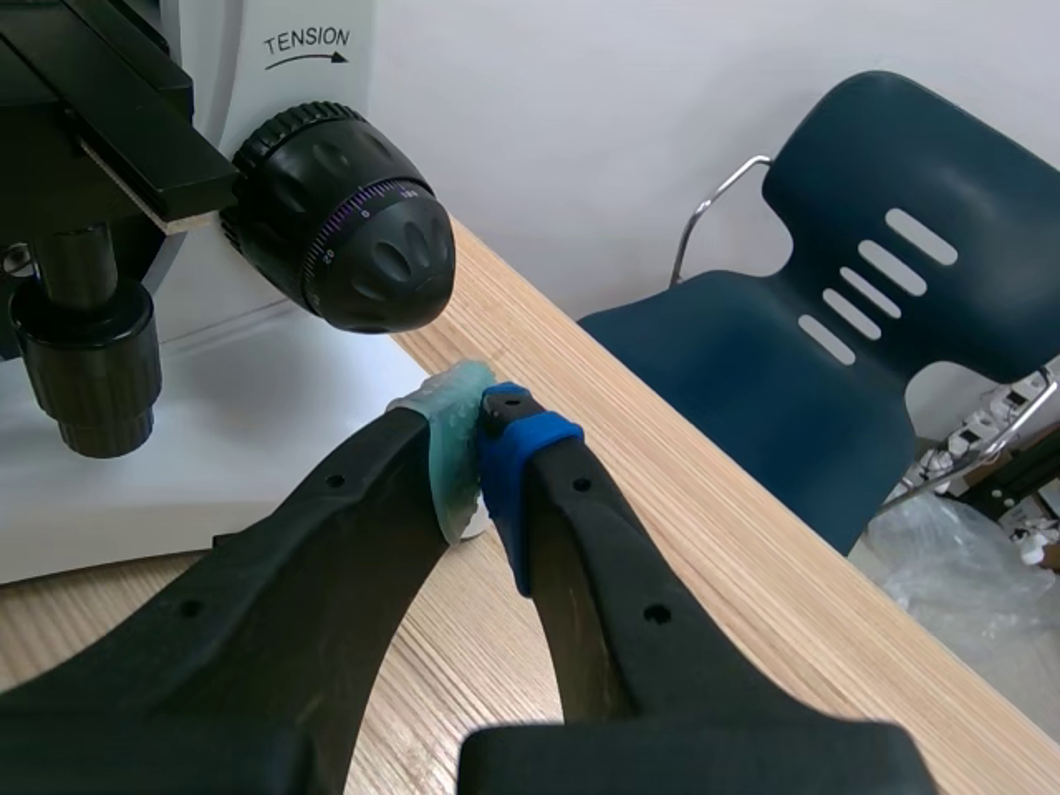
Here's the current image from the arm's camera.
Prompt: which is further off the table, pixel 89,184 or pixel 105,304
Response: pixel 89,184

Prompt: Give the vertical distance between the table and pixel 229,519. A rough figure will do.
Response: about 3 cm

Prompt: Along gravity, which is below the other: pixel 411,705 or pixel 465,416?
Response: pixel 411,705

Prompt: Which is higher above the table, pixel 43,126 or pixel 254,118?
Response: pixel 43,126

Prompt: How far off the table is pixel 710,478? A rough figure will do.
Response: about 0 cm

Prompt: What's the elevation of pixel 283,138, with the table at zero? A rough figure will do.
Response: about 15 cm

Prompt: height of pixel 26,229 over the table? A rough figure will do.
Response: about 15 cm

